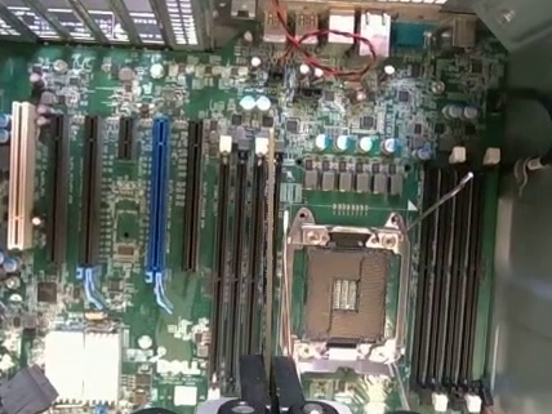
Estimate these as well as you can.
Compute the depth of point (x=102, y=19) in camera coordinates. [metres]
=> Maybe 0.257 metres.
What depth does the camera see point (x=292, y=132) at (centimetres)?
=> Looks like 30.9 centimetres.
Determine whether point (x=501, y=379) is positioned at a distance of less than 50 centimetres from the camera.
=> yes
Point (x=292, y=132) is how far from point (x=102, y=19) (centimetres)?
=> The distance is about 12.3 centimetres.
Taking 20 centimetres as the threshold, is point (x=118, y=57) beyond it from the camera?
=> yes
